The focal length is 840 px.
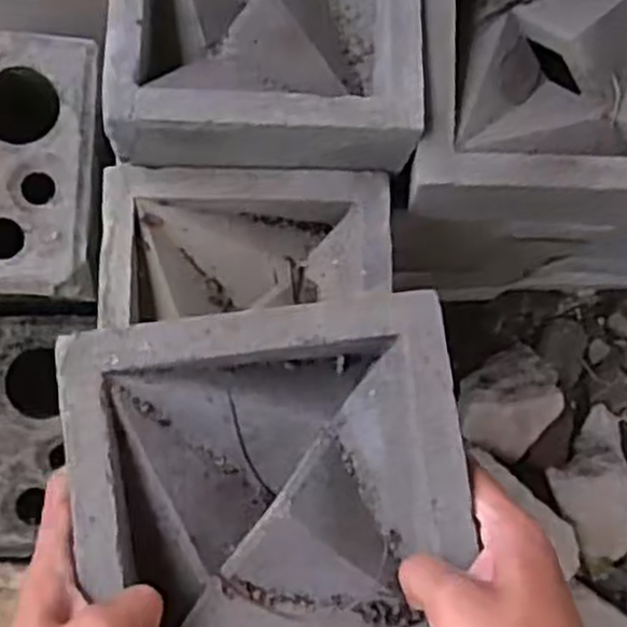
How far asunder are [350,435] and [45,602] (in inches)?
6.99

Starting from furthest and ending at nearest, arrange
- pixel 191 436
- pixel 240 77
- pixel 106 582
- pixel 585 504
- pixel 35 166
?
pixel 585 504 > pixel 35 166 > pixel 240 77 > pixel 191 436 > pixel 106 582

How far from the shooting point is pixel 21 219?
0.636 m

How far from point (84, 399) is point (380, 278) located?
0.239 meters

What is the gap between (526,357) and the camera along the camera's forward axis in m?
1.097

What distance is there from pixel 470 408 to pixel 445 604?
71.8cm

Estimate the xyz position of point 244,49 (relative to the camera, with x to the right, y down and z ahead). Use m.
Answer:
(-0.047, -0.177, 0.562)

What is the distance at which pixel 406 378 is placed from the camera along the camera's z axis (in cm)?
44.3

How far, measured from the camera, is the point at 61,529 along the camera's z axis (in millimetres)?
419

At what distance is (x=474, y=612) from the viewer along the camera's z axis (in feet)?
1.262

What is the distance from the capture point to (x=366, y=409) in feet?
1.515

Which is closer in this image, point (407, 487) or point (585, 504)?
point (407, 487)

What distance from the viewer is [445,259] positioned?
82.4 cm

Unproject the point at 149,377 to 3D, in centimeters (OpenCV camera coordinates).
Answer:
(-8.6, 3.4, 44.1)

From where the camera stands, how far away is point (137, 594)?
0.393 meters

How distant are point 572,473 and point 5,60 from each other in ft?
2.735

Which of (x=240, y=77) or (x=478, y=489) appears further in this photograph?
(x=240, y=77)

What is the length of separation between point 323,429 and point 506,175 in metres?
0.212

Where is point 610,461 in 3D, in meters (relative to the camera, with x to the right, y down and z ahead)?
(0.389, 0.194, 1.111)

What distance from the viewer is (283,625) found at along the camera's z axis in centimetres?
44.6

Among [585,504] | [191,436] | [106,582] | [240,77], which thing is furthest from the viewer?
[585,504]

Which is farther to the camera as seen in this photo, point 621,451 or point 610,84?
point 621,451

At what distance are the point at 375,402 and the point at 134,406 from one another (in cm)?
12.9
